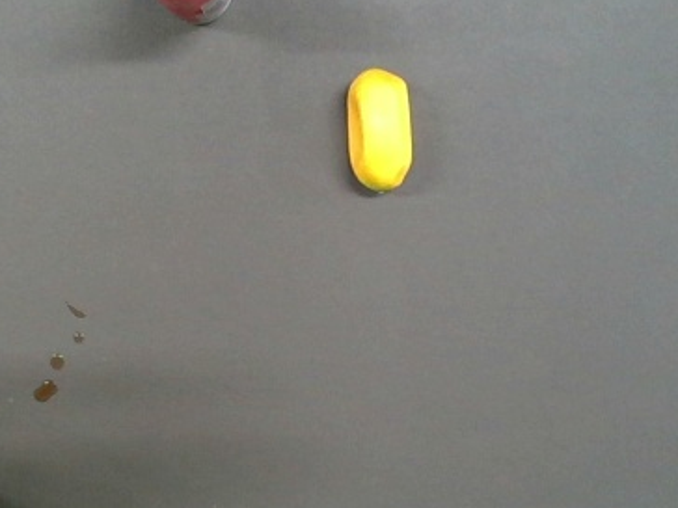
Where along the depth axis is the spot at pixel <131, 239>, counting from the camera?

54.1 cm

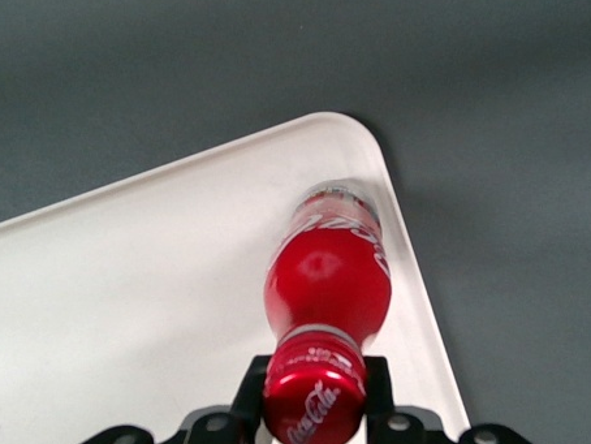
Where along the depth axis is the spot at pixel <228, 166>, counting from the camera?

31.5 cm

